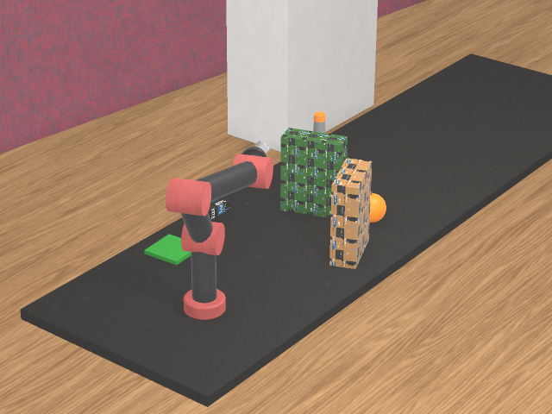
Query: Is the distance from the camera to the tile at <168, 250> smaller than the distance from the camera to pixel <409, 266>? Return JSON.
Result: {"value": true}
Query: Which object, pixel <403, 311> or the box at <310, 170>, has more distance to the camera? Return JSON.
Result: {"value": "pixel <403, 311>"}
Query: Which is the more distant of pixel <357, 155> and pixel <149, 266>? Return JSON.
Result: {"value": "pixel <357, 155>"}
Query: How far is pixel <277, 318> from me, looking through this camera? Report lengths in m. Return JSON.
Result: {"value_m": 3.25}
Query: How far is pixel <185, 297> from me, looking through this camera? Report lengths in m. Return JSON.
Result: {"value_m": 3.26}
